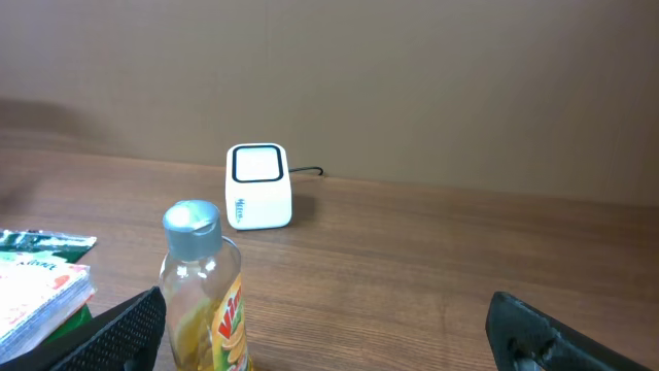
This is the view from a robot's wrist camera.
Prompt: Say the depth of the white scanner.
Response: 45.5 cm

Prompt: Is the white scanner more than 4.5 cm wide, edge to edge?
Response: yep

